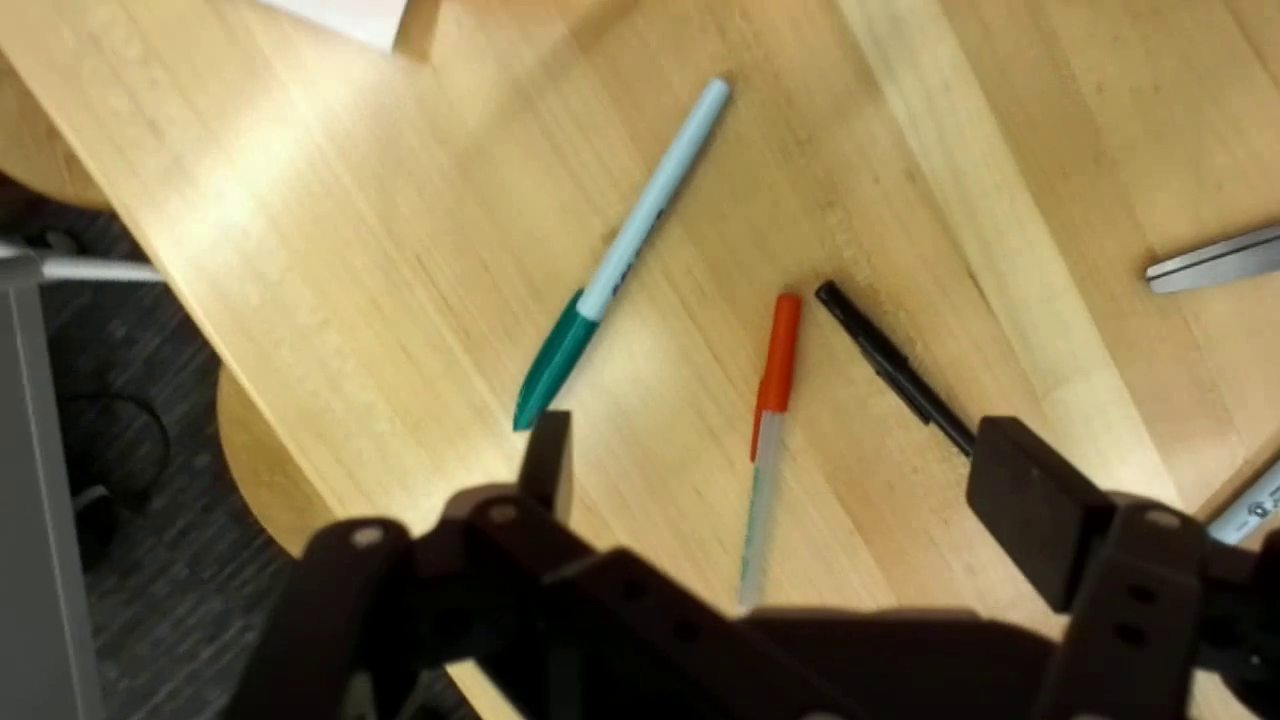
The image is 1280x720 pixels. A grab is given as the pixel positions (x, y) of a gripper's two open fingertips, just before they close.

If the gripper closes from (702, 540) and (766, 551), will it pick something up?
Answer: No

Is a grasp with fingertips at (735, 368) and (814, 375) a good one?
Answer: Yes

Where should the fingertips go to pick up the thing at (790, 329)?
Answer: [[733, 412], [801, 427]]

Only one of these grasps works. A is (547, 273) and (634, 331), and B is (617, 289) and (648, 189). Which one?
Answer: A

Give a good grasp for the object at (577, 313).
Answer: [[577, 245], [652, 291]]

